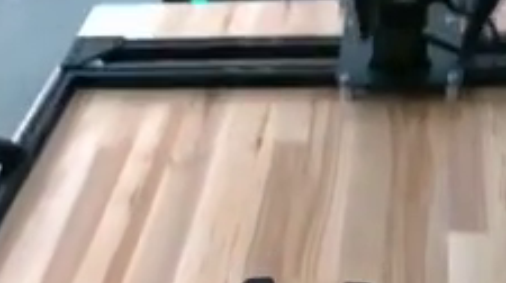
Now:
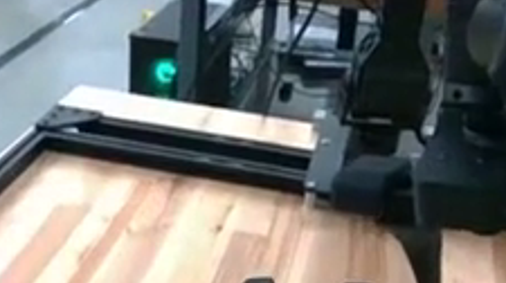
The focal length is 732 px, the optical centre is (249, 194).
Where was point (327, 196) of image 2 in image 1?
[362, 87]
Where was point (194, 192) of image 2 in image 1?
[229, 106]
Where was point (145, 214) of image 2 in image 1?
[184, 142]
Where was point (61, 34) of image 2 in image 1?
out of view
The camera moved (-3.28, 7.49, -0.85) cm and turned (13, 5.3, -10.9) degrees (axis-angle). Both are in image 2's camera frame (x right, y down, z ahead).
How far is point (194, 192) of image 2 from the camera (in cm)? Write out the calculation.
In image 1: (229, 106)
Lens distortion: small
With the camera's turn undone = (229, 106) rotated by (-13, -5.3, 10.9) degrees = (162, 263)
Shift in y = 263 - 192 = 71 px
Pixels from centre = 263 - 194 = 69 px
Depth = (focal length * move down - pixels from centre * move ahead) / shift = (732 * 7.49 - 69 * (-0.85)) / 71 = (5482.68 - (-58.65)) / 71 = 5541.33 / 71 = 78.0 cm
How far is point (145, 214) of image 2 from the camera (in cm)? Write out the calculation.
In image 1: (184, 142)
Lens distortion: small
With the camera's turn undone = (184, 142) rotated by (-13, -5.3, 10.9) degrees = (110, 290)
Shift in y = 290 - 214 = 76 px
Pixels from centre = 290 - 194 = 96 px
Depth = (focal length * move down - pixels from centre * move ahead) / shift = (732 * 7.49 - 96 * (-0.85)) / 76 = (5482.68 - (-81.6)) / 76 = 5564.28 / 76 = 73.2 cm
